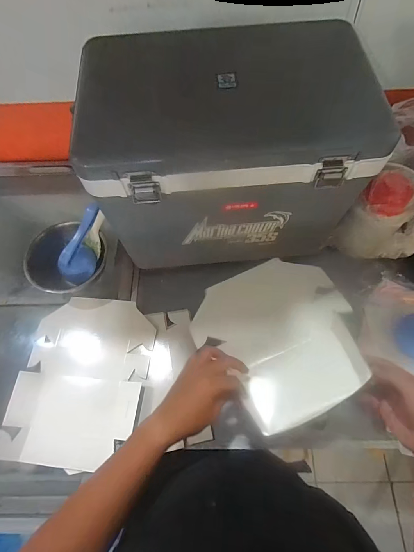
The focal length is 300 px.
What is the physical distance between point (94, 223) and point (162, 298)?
0.796 ft

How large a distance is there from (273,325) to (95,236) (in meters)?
0.469

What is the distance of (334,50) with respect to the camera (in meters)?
0.479

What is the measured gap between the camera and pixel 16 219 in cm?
95.1

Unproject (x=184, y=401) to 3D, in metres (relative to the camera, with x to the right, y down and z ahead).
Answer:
(-0.030, 0.169, 0.411)

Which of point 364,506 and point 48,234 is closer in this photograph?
point 48,234

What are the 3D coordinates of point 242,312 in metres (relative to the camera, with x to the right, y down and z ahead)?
(0.067, 0.068, 0.575)

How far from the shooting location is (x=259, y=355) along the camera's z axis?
1.789 feet

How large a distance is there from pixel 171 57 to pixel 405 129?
535mm

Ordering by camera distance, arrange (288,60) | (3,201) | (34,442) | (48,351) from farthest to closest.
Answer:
1. (3,201)
2. (48,351)
3. (34,442)
4. (288,60)

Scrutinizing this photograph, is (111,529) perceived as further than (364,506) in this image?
No

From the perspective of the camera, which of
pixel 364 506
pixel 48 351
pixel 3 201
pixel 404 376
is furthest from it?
pixel 364 506

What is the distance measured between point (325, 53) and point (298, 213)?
28.6cm

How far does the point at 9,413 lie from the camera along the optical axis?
2.063 ft

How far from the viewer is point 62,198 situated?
1.005 m

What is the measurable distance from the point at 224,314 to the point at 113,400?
0.311 m

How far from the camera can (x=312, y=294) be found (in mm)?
574

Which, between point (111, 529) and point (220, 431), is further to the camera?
point (220, 431)

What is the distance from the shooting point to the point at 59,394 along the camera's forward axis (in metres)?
0.660

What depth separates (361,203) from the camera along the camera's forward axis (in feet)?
1.992

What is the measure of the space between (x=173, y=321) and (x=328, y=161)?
1.519 feet

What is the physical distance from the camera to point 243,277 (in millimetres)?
587

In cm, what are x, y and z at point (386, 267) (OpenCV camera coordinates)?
(41.0, -1.9, 69.8)
